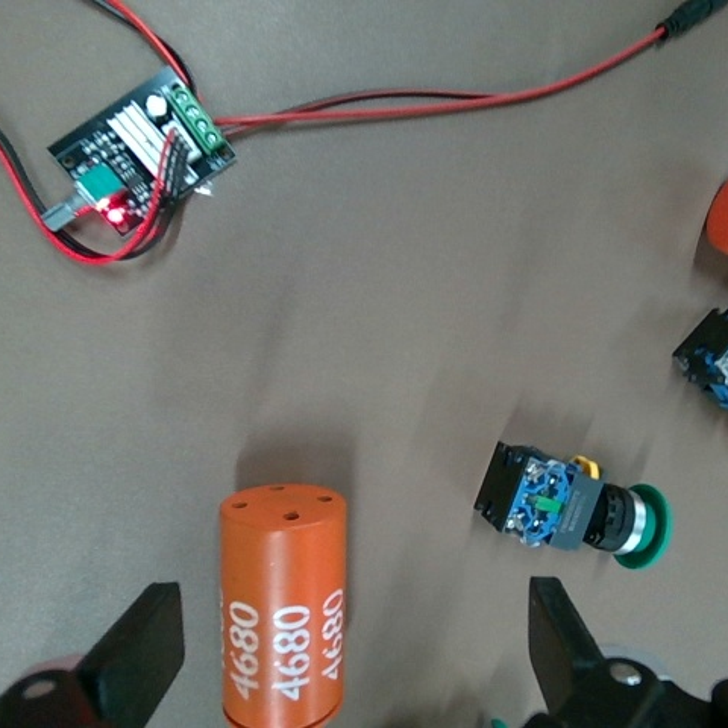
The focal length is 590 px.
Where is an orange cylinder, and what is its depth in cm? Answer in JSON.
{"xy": [281, 531], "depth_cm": 19.5}
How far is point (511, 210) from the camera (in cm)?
24.6
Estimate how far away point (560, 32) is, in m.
0.241
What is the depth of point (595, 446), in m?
0.276
